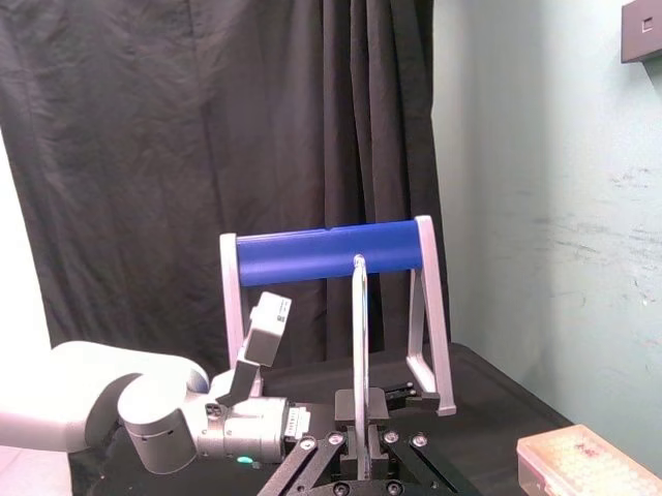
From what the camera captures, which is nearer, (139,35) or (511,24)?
(511,24)

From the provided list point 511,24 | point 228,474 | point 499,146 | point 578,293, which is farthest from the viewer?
point 499,146

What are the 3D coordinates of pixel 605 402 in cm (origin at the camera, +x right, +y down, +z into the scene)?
(55.4, 30.3, 82.6)

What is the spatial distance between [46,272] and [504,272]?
144.5cm

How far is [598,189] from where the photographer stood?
76.5 centimetres

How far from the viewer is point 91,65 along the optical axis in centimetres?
123.4

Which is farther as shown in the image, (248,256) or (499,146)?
(499,146)

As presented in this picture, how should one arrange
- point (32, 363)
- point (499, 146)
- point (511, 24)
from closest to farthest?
point (32, 363), point (511, 24), point (499, 146)

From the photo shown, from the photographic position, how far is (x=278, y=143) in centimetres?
120.6

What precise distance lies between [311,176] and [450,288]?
636 mm

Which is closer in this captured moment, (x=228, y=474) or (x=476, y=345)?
(x=228, y=474)

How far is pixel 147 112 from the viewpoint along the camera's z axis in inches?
48.46

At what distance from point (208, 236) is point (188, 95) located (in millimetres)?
425

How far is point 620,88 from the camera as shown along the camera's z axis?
2.276 feet

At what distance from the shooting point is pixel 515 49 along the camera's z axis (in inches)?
36.41

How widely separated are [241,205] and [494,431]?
955 mm

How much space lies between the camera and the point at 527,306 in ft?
3.375

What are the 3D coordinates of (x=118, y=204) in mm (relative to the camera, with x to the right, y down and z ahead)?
(-689, -161, 1288)

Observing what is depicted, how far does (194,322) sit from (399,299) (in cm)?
72.0

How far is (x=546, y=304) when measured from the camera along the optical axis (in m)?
0.954

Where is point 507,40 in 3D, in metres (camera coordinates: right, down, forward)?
(0.404, -0.503, 0.948)

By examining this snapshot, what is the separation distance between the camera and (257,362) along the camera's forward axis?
12.22 inches

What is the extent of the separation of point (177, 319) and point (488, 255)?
988mm
